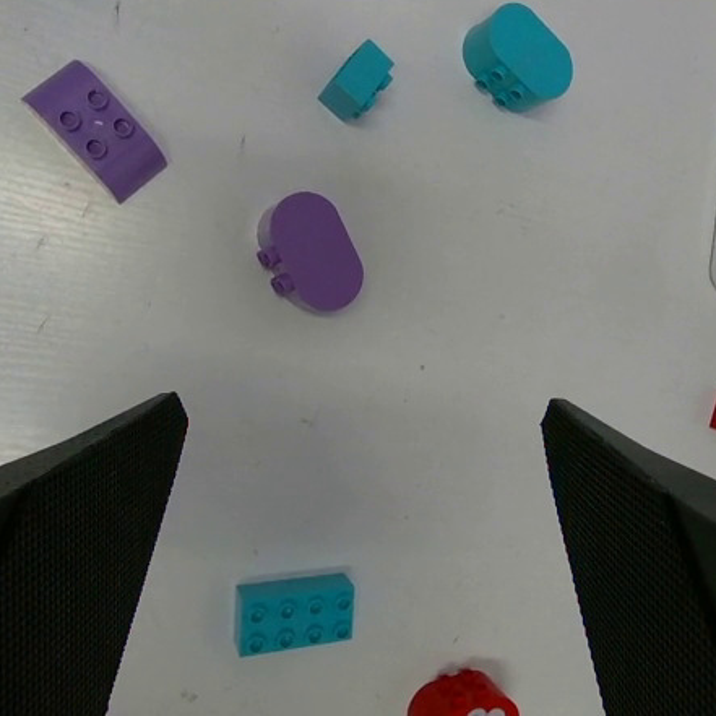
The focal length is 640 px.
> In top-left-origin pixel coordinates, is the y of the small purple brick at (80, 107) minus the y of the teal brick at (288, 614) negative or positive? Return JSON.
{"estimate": "negative"}
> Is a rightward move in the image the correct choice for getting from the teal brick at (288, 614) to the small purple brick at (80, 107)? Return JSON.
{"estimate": "no"}
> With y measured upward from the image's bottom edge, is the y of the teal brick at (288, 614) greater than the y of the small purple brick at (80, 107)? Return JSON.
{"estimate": "no"}
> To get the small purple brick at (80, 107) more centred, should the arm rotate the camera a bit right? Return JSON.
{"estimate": "no"}
